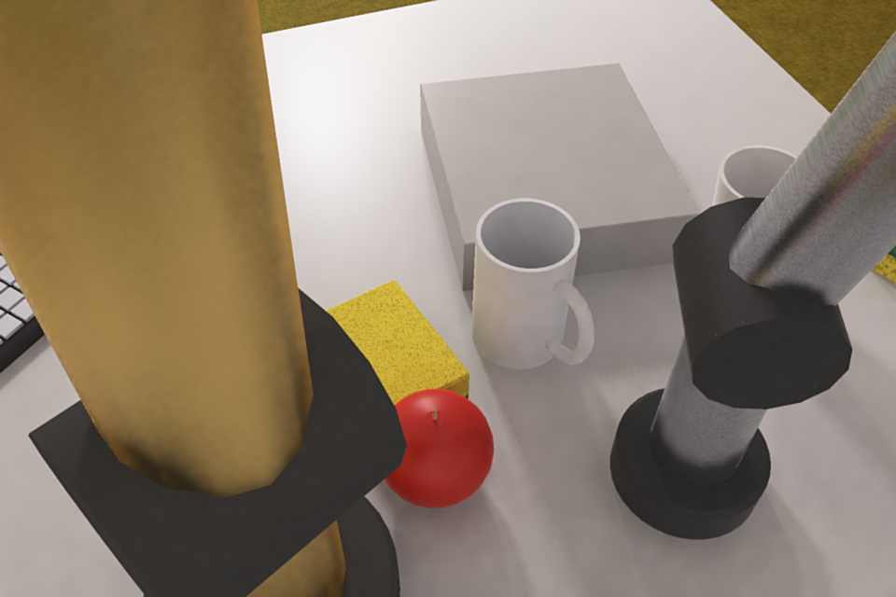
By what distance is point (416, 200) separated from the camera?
74.6 centimetres

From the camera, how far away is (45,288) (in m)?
0.236

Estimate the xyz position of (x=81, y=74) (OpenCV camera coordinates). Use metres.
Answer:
(-0.075, -0.046, 0.177)

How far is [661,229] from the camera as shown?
66.5cm

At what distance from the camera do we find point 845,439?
1.945 ft

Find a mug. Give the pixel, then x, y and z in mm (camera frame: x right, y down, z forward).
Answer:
(527,298), at (53, 0, 569)

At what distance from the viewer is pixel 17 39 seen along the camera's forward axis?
16.9 centimetres

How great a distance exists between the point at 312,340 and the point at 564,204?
0.349 m

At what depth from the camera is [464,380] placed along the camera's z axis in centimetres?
58.9

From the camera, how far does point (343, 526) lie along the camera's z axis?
511 mm

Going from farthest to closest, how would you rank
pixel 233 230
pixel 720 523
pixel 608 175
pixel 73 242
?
pixel 608 175, pixel 720 523, pixel 233 230, pixel 73 242

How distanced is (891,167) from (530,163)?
37.7 cm

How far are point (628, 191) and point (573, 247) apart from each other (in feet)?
0.445

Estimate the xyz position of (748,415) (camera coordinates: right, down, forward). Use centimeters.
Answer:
(16.4, 6.4, 47.1)

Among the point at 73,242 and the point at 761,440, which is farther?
the point at 761,440

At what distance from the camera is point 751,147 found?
63.8 centimetres

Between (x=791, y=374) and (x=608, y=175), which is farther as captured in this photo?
(x=608, y=175)

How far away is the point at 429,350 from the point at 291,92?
36.7cm
